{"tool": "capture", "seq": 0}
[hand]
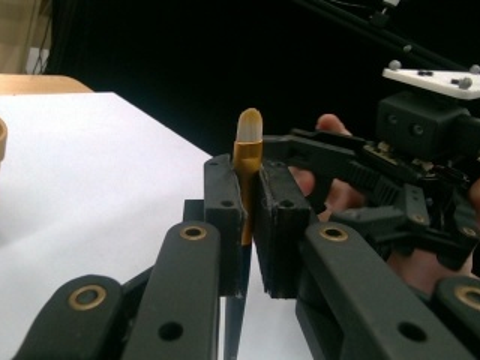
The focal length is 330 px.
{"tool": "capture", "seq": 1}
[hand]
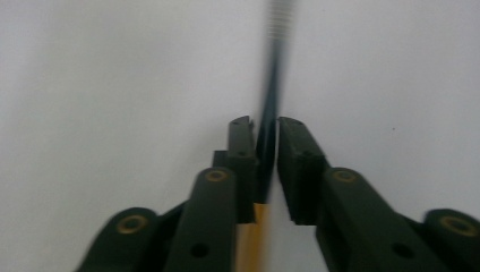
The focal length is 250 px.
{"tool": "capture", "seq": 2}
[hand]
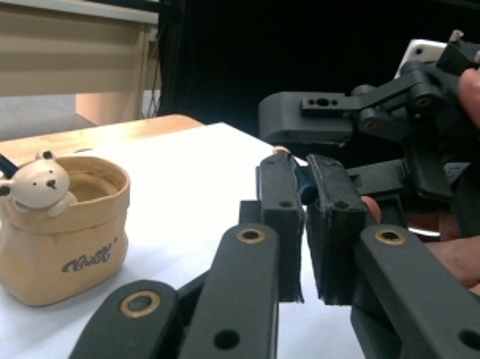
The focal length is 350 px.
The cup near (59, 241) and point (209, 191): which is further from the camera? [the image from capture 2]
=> Point (209, 191) is the farther one.
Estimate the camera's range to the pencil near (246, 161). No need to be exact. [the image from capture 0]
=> It's 103 millimeters away.
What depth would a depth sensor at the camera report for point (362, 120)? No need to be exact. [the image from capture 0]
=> Around 1099 millimeters.
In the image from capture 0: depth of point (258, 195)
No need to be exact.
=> It's roughly 98 millimeters from the lens.
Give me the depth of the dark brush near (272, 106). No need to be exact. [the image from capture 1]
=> 114 millimeters or so.
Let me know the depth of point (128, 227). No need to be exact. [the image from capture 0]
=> The depth is 300 millimeters.
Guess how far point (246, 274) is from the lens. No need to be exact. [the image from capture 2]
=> It's roughly 63 millimeters from the lens.
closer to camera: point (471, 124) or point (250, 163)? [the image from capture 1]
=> Point (250, 163) is the nearer one.
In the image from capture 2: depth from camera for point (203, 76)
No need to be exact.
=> Looks like 1501 millimeters.
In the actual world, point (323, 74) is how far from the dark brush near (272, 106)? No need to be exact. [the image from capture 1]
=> roughly 29 millimeters
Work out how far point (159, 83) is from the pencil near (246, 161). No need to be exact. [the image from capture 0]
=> Roughly 1264 millimeters in a straight line.
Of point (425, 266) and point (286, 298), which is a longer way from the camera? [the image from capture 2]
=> Point (286, 298) is further away.
